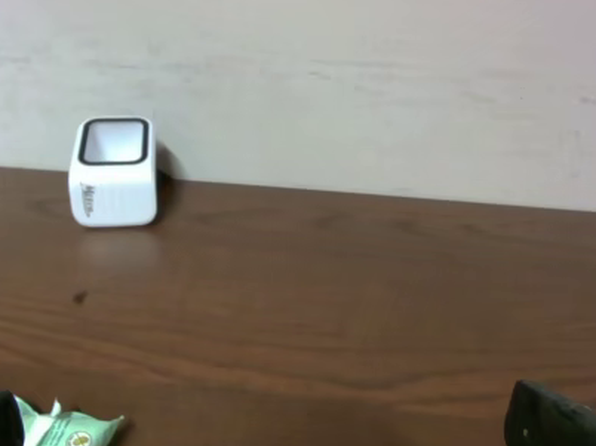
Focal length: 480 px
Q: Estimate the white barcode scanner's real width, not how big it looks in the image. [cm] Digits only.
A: 8.8
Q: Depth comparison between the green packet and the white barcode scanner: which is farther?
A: white barcode scanner
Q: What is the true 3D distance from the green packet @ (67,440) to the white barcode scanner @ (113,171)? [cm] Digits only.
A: 29.9
